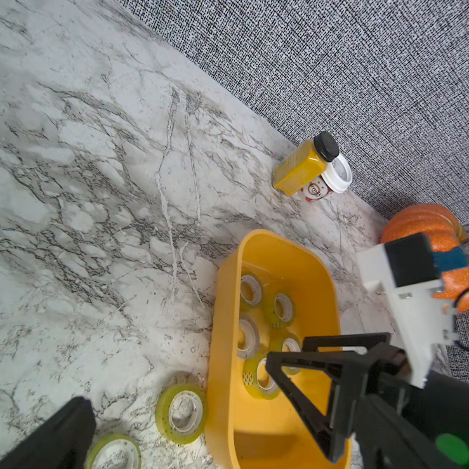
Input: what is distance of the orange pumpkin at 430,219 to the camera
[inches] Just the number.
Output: 20.7
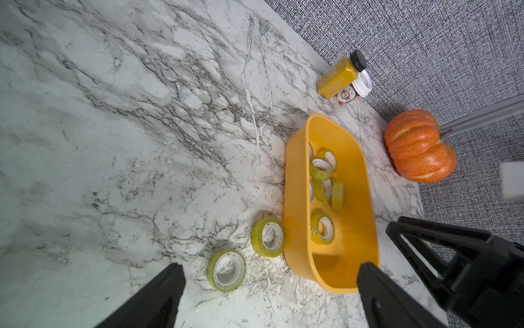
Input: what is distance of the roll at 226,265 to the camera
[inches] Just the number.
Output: 8.3
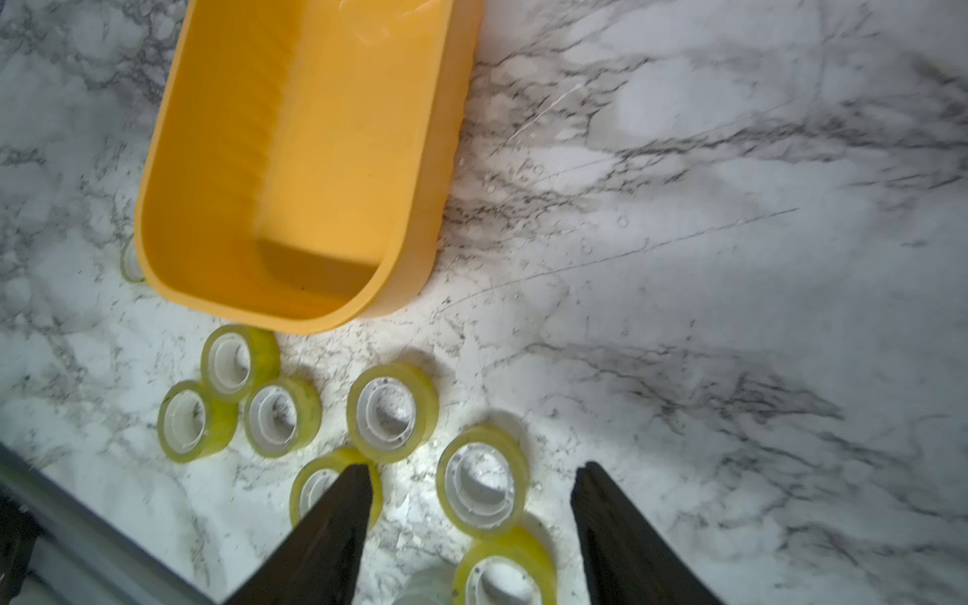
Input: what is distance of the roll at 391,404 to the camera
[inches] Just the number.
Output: 8.0
